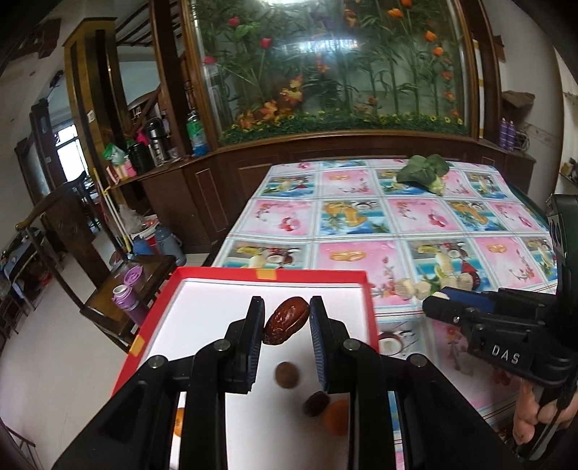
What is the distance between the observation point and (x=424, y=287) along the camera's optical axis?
23.5 centimetres

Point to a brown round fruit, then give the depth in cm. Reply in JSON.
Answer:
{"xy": [287, 374], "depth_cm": 17.3}

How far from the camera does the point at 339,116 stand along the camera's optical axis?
1174 mm

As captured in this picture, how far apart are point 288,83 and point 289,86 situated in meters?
0.026

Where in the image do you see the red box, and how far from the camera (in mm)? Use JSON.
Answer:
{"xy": [274, 277], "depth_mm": 280}

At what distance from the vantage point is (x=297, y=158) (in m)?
1.288

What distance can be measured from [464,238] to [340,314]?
27.4 centimetres

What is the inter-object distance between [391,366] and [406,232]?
32.9 centimetres

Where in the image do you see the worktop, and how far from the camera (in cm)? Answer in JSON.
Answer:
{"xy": [397, 232], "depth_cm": 34.8}

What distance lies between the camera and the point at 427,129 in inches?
41.92

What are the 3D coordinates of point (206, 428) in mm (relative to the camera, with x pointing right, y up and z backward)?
(-21, -49, -41)

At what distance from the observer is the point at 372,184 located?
50.7cm

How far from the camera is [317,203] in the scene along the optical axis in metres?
0.464

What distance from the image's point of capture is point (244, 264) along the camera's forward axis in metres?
0.337

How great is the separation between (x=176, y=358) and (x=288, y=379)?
0.134 metres

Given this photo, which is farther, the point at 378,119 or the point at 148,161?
the point at 148,161

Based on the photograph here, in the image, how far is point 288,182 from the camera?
22.34 inches

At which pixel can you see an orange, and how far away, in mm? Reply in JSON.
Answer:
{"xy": [336, 418], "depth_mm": 132}

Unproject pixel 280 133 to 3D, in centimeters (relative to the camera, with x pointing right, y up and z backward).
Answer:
(-4.1, 67.8, -125.0)

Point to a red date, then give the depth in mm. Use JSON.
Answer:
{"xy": [287, 320], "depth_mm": 112}

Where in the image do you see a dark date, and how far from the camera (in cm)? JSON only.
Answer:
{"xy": [316, 403], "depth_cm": 15.3}

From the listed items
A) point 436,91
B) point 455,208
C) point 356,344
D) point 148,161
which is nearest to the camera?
point 356,344
